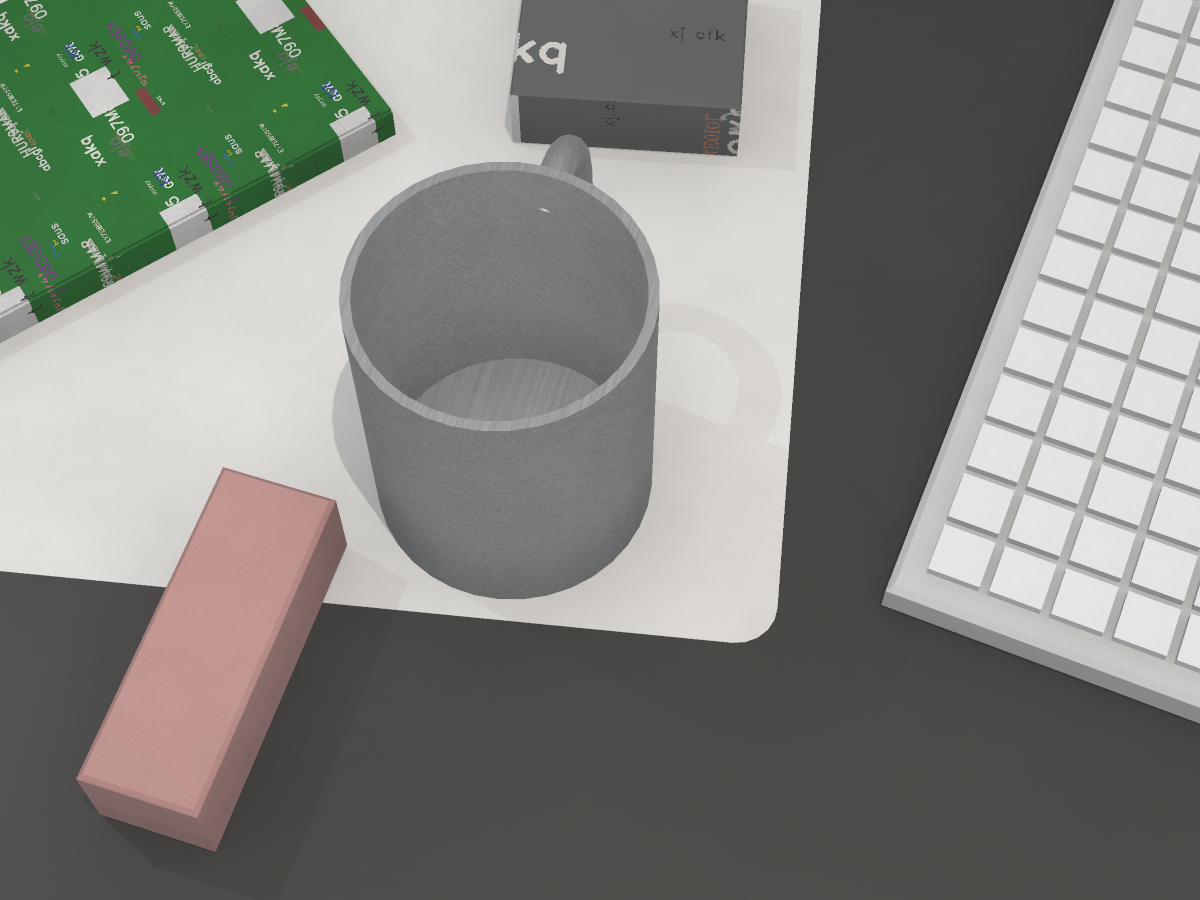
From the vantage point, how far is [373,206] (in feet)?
2.269

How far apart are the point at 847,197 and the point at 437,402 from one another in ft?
0.522

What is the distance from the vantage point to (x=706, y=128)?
27.09 inches

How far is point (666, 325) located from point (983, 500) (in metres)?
0.121

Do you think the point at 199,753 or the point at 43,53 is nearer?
the point at 199,753

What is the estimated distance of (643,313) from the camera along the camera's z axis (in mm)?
575

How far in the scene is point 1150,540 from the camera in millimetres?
612

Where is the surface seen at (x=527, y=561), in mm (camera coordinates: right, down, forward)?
(-21, 33, 599)

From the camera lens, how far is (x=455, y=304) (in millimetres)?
623

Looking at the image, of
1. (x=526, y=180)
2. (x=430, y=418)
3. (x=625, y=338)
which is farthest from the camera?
(x=625, y=338)

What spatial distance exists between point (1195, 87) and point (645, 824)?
31.9 centimetres

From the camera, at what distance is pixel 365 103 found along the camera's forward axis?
2.283ft

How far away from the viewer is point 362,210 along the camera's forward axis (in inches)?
27.19

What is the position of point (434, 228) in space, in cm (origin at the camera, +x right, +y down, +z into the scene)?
(-4.7, -6.3, 58.4)

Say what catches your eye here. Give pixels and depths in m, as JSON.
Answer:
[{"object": "block", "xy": [215, 660], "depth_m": 0.576}]

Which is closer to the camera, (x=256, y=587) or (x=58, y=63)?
(x=256, y=587)

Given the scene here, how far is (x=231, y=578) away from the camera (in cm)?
58.9

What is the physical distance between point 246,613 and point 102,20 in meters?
0.247
